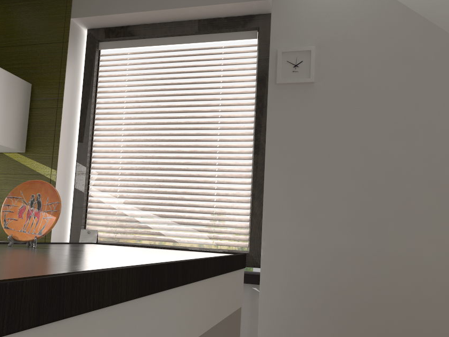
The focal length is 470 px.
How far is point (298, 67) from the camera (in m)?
2.325
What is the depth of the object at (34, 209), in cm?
133.5
